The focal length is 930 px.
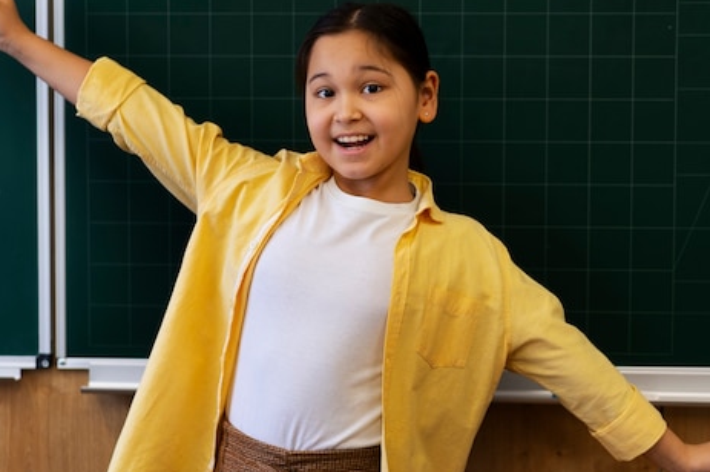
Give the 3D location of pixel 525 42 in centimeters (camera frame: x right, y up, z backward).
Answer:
(31, 35, -169)

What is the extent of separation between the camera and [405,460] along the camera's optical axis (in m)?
1.44

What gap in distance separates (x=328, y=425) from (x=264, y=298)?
220 millimetres

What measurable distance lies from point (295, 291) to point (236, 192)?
204mm

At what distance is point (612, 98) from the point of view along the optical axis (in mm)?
1688

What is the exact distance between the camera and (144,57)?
68.3 inches

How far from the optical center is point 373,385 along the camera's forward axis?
4.72ft

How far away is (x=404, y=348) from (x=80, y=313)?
69 centimetres

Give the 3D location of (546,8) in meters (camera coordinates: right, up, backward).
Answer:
(0.35, 0.41, -1.68)

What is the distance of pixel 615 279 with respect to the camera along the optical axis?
1711 millimetres

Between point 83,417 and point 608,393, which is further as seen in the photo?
point 83,417

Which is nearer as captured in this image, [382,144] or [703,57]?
[382,144]

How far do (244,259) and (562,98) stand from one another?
2.18 ft

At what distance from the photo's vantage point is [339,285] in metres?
1.42

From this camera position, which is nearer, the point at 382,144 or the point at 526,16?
the point at 382,144

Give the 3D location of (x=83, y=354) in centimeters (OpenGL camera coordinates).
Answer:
(-52, -23, -178)

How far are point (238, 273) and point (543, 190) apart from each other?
1.96ft

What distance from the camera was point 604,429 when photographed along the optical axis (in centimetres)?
147

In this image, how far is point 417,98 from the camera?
1.47m

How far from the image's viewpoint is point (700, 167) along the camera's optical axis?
1.68 metres

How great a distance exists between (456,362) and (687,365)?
516mm
